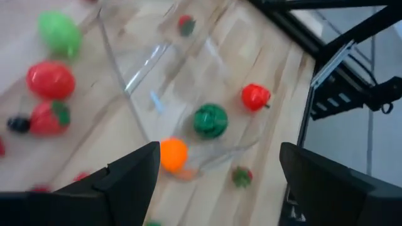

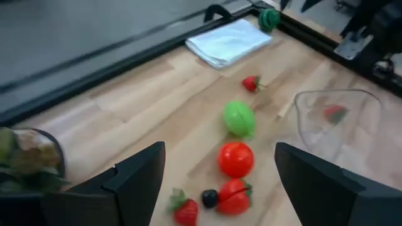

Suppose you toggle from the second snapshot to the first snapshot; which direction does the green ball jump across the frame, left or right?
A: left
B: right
A
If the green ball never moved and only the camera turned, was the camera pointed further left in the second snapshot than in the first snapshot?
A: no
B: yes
B
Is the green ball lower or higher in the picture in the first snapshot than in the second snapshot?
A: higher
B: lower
A
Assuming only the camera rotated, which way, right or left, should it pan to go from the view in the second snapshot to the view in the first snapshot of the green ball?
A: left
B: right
B
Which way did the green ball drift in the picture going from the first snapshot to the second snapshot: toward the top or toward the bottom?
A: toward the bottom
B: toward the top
A
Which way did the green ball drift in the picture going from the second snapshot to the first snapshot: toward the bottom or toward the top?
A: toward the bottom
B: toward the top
B
